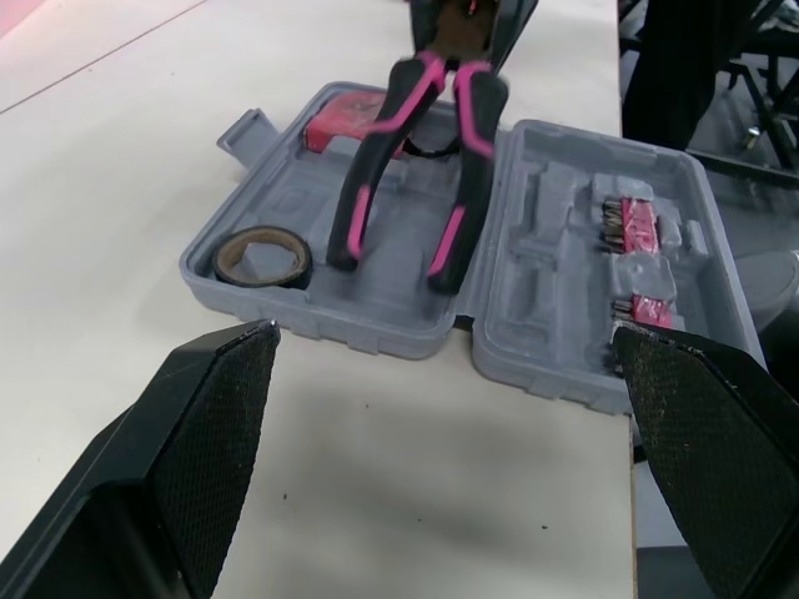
1. Which of the pink-and-black pliers near (417, 80) or the tape roll near (229, 255) sits with a smaller gap to the image's lower border? Format: JSON
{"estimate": "the tape roll"}
2. If detections are sorted by top-left-origin y in ascending order, which comes first, the pink-and-black pliers near (417, 80) or the tape roll near (229, 255)? Format: JSON
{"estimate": "the pink-and-black pliers"}
3. If the robot grabbed at the view's centre and missed the tool case near (542, 286), on which side of the tool case near (542, 286) did that attempt land, right or left? Format: JSON
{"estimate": "left"}
4. So that the arms' paths don't cross, which object should the right-hand arm in the image handle, the pink-and-black pliers near (417, 80) or the tape roll near (229, 255)? Format: JSON
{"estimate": "the pink-and-black pliers"}
